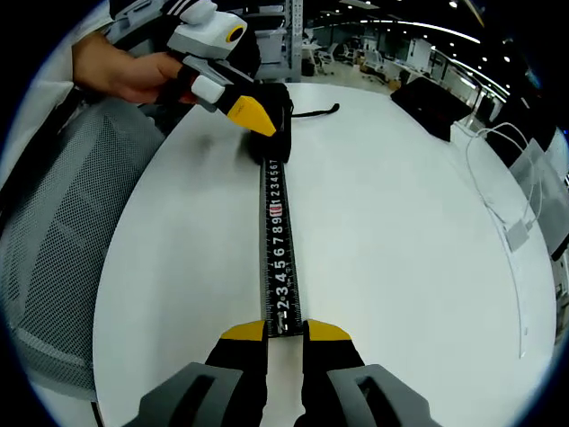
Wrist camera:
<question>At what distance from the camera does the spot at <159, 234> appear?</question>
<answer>16.4 cm</answer>
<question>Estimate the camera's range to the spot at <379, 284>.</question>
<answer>13.7 cm</answer>
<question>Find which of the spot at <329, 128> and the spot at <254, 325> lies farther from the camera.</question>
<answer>the spot at <329, 128></answer>
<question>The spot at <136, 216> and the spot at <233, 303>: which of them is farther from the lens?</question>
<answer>the spot at <136, 216></answer>
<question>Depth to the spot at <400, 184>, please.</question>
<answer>20.5 cm</answer>
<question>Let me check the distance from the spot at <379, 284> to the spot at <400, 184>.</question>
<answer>13.4 cm</answer>
